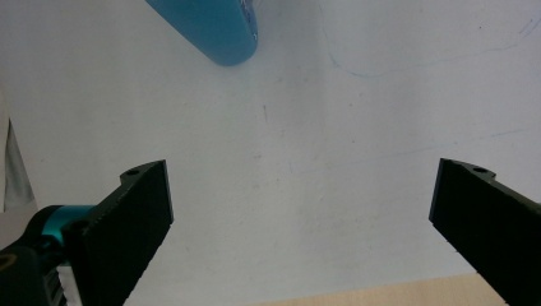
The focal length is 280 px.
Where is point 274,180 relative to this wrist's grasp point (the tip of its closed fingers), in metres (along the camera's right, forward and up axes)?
(-0.004, 0.140, -0.019)

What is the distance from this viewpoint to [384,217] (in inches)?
9.92

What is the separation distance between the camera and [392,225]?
0.252 meters

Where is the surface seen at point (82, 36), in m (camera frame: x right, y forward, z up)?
(-0.168, 0.246, 0.104)

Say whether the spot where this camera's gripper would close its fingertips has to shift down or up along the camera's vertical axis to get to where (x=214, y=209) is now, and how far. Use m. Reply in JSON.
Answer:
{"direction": "down", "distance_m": 0.047}

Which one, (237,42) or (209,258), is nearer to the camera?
(237,42)

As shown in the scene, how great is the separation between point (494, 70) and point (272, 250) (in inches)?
9.81

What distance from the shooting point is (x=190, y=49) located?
242 millimetres

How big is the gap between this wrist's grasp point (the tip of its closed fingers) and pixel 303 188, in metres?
0.144

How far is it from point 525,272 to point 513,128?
0.762 ft

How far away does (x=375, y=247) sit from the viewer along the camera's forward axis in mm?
255

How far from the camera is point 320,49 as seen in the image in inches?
9.35

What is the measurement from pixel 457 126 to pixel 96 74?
1.063 feet

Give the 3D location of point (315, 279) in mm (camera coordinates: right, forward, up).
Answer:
(43, 262, -121)

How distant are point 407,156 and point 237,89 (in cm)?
16.1

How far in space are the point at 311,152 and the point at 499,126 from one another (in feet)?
0.535

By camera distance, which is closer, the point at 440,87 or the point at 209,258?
the point at 440,87

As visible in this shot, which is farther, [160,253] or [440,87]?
[160,253]

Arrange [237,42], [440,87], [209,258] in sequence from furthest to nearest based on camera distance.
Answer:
[209,258], [440,87], [237,42]

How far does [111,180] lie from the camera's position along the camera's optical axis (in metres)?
0.261

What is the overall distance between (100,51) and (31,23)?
0.066 m

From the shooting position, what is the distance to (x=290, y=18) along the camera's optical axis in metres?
0.235

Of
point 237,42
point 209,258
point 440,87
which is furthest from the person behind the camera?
point 209,258

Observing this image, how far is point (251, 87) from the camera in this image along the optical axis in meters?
0.244

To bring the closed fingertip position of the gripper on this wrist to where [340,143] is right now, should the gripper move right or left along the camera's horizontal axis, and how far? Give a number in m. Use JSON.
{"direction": "right", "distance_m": 0.053}

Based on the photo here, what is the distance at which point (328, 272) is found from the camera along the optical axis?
0.260m

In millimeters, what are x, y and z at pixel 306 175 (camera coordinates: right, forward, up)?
(33, 251, -21)
